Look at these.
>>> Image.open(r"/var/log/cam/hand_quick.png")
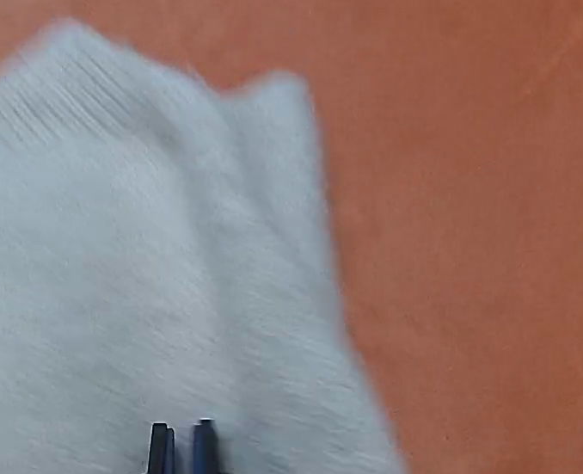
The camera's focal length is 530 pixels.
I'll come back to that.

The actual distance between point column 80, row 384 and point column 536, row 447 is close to 0.13 metres.
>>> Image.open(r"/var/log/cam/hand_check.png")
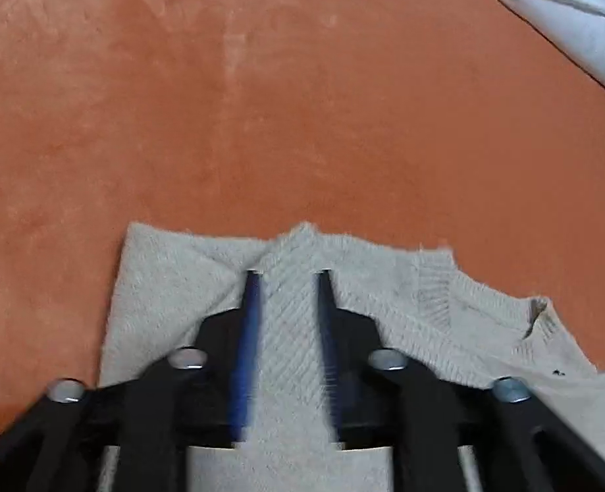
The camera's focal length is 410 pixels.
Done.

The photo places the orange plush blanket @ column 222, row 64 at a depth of 0.28 metres.
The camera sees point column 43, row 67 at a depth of 0.21 metres.
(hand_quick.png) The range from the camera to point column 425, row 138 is 0.20 metres.
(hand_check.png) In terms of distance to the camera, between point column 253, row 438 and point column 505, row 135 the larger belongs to point column 505, row 135.
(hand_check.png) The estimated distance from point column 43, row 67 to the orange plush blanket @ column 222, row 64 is 0.13 metres.
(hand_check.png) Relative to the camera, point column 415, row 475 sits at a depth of 0.05 metres.
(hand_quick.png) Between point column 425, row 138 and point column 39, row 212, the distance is 0.14 metres.
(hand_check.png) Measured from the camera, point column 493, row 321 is 0.31 metres away.
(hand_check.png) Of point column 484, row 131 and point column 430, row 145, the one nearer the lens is point column 430, row 145.
